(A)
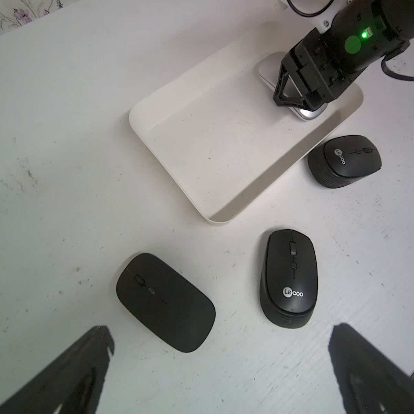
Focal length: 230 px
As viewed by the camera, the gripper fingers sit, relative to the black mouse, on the left.
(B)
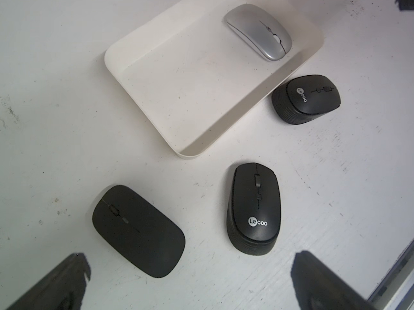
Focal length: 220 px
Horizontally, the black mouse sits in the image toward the left.
